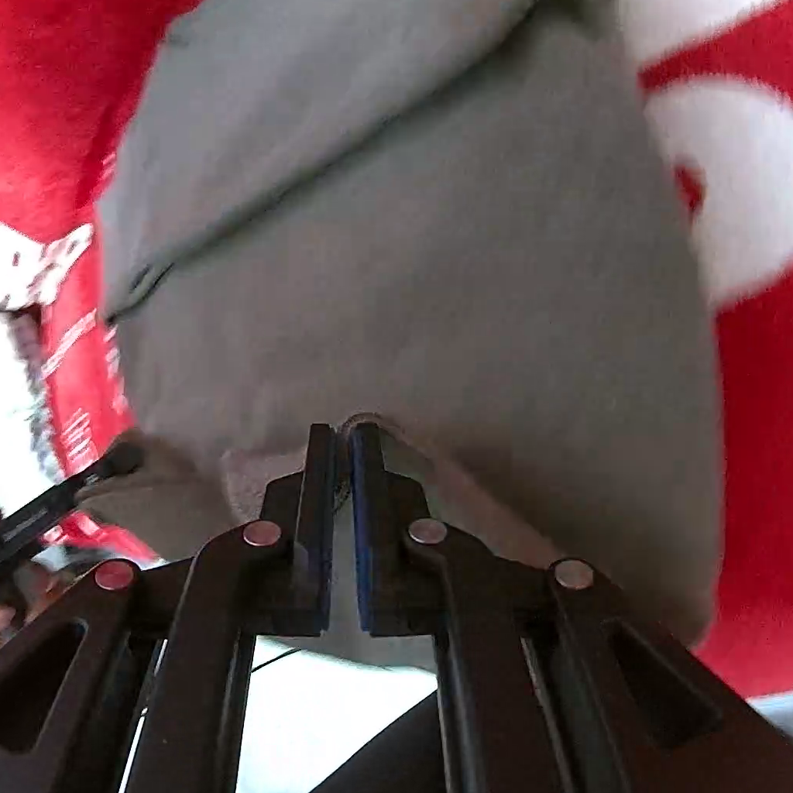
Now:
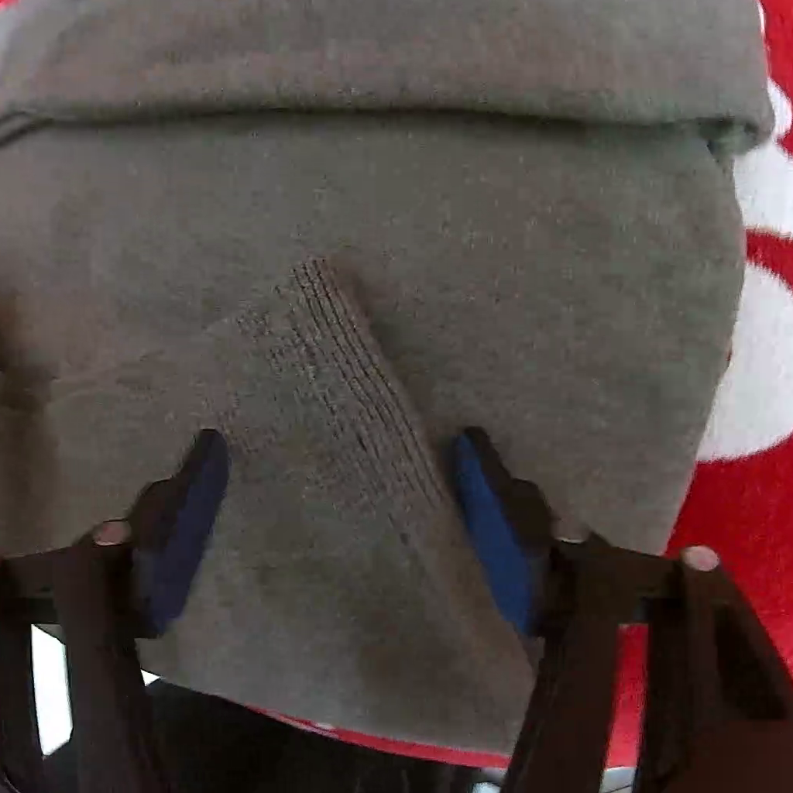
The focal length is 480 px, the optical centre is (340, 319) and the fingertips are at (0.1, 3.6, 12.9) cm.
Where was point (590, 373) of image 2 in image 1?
[571, 267]
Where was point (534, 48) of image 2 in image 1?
[425, 23]
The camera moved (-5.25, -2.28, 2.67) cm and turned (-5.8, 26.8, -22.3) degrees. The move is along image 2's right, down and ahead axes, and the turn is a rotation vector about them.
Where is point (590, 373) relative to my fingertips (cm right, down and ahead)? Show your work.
Match in image 1: (571, 267)
Lens distortion: significant, but it mostly cancels in the depth
With the camera's turn undone = (571, 267) rotated by (5.8, -26.8, 22.3) degrees = (348, 268)
Disparity in x = 348 − 590 = -242 px
Pixels from centre = 348 − 340 = 8 px
Depth = (focal length × move right − pixels from centre × move ahead) / disparity = (480 × (-5.25) − 8 × 2.67) / (-242) = (-2520 − 21.36) / (-242) = -2541.36 / (-242) = 10.5 cm
Right of the camera ≈ 6.1 cm
Down from the camera ≈ 1.3 cm
Offset = (right, down, depth) − fingertips = (6.1, 1.3, 10.5) − (0.1, 3.6, 12.9) = (6.0, -2.3, -2.4) cm
Between the fingers? no
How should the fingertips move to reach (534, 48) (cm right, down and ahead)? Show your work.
Match in image 1: (425, 23)
Lens distortion: significant, but it mostly cancels in the depth
With the camera's turn undone = (425, 23) rotated by (5.8, -26.8, 22.3) degrees = (323, -24)
Disparity in x = 323 − 534 = -211 px
Pixels from centre = 323 − 340 = -17 px
Depth = (focal length × move right − pixels from centre × move ahead) / disparity = (480 × (-5.25) − (-17) × 2.67) / (-211) = (-2520 − (-45.39)) / (-211) = -2474.61 / (-211) = 11.7 cm
Right of the camera ≈ 5.8 cm
Down from the camera ≈ -8.1 cm
Offset = (right, down, depth) − fingertips = (5.8, -8.1, 11.7) − (0.1, 3.6, 12.9) = (5.7, -11.7, -1.2) cm
Between the fingers? no
